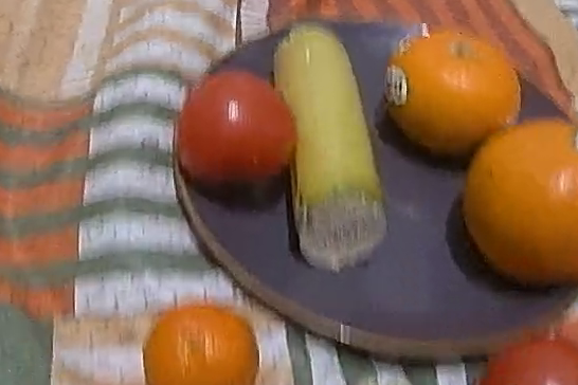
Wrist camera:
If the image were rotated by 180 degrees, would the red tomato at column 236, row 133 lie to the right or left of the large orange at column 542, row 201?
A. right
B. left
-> A
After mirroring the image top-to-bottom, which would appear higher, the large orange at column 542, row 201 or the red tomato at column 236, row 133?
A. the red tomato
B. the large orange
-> B
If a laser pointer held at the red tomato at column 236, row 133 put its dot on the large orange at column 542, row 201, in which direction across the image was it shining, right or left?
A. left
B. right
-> B
